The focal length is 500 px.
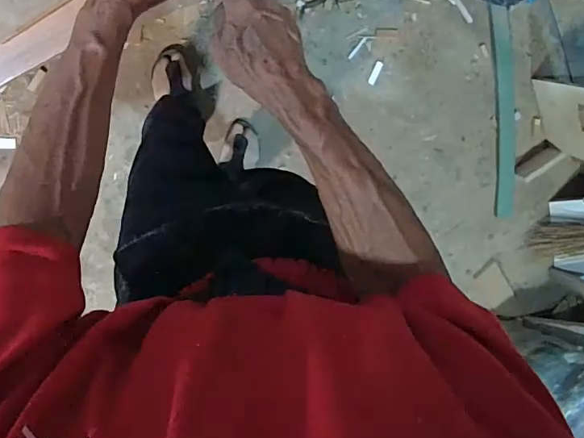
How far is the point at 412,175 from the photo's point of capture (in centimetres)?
138.8

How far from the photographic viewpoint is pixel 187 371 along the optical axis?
0.851ft

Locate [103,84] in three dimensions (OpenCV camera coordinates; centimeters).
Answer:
(-14.7, -10.7, 36.1)

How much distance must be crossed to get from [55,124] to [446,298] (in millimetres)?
329

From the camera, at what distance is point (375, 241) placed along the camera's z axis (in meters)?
0.393

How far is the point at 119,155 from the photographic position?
119.5 centimetres

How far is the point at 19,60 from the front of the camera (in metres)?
0.447

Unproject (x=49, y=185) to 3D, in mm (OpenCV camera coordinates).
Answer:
(-169, -22, 319)

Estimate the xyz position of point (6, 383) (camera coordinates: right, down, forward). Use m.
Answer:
(-0.138, 0.090, 0.214)

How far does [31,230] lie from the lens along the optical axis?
305mm

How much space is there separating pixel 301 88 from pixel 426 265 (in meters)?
0.174

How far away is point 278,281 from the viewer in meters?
0.421

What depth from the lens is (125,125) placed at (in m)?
1.201

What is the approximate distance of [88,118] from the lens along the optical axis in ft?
1.137
